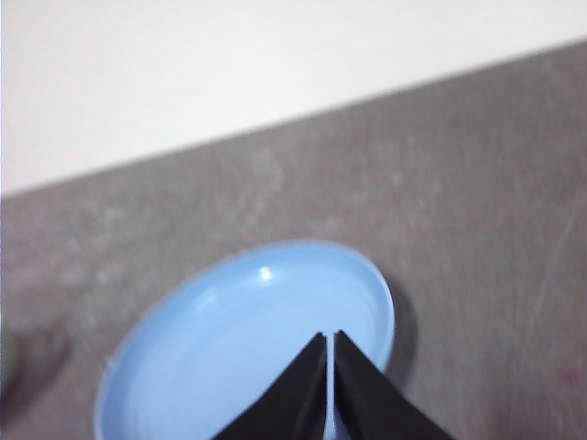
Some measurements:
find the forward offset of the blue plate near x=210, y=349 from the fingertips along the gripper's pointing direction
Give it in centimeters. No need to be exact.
around 18 cm
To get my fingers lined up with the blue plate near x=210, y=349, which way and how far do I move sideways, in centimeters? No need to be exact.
left by 9 cm
